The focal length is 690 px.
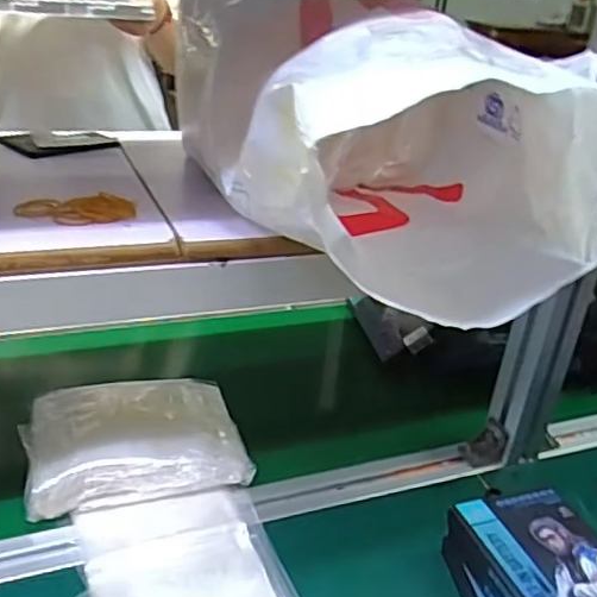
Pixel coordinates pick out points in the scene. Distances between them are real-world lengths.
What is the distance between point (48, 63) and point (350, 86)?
32.62 inches

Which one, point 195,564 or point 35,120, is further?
point 35,120

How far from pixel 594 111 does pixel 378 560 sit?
36.2 cm

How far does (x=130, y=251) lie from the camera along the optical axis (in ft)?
1.50

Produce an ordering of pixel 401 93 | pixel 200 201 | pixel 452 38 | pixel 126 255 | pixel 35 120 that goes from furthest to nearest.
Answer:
1. pixel 35 120
2. pixel 200 201
3. pixel 126 255
4. pixel 452 38
5. pixel 401 93

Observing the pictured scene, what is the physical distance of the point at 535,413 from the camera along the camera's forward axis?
2.075ft

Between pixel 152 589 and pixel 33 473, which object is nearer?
pixel 152 589

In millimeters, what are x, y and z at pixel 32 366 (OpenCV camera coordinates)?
(-460, 118, 1196)

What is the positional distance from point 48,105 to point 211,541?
31.35 inches

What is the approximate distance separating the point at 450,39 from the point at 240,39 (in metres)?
0.17

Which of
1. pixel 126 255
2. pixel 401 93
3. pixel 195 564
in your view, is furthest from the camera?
pixel 195 564

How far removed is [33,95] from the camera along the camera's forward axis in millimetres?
1059

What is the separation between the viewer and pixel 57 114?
1083mm

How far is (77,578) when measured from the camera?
49.5cm

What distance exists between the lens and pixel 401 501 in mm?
606

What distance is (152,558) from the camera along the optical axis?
505 mm

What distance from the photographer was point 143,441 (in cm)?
56.8

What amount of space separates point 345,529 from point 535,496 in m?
0.15

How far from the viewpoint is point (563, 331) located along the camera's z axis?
23.33 inches

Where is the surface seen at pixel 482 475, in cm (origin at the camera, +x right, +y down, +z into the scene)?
(17.2, 16.6, 64.3)

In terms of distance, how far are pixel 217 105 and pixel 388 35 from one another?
14.2 centimetres

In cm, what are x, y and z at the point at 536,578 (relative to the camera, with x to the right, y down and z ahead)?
(16.4, 19.3, 47.0)
